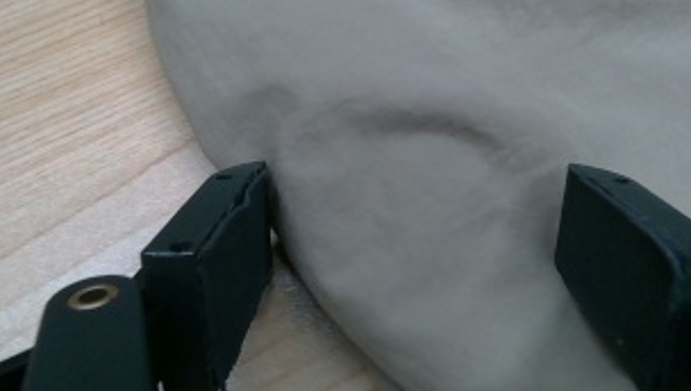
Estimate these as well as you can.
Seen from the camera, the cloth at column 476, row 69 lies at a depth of 10.6 cm.
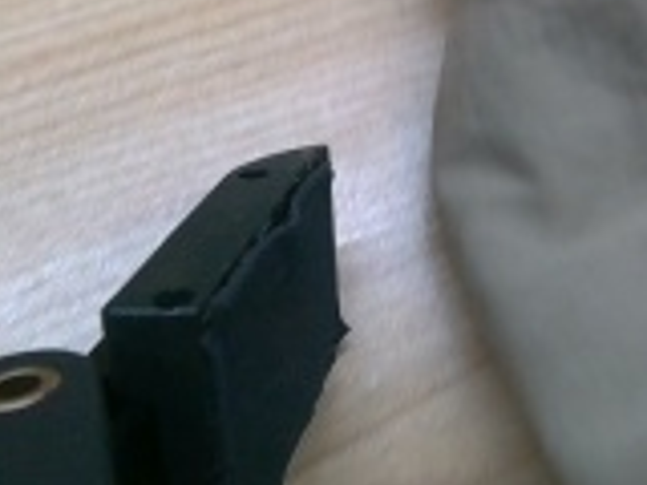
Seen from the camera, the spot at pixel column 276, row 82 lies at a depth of 12.2 cm.
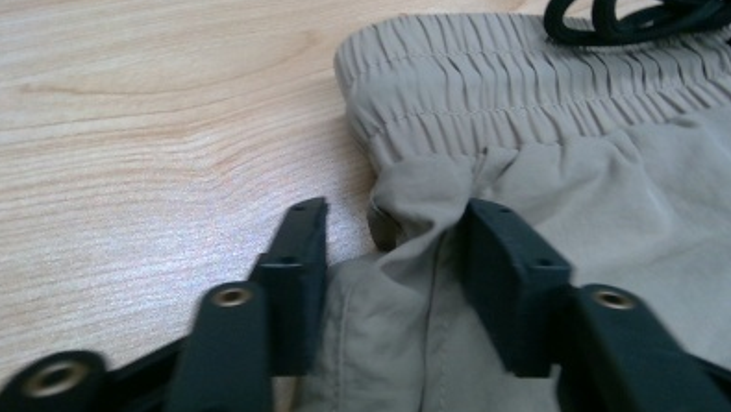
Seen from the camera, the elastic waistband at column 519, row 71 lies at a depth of 13.8 cm.
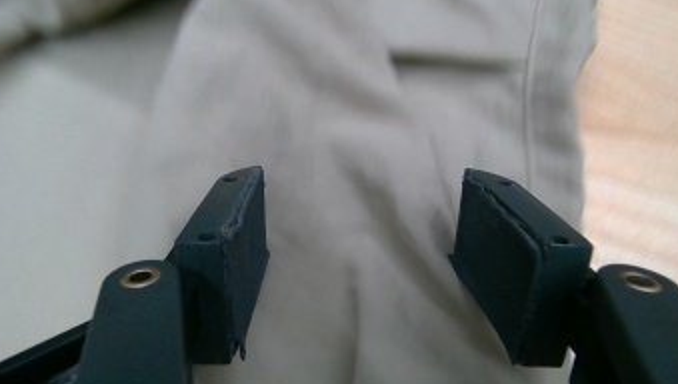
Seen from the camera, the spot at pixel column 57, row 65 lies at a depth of 13.0 cm.
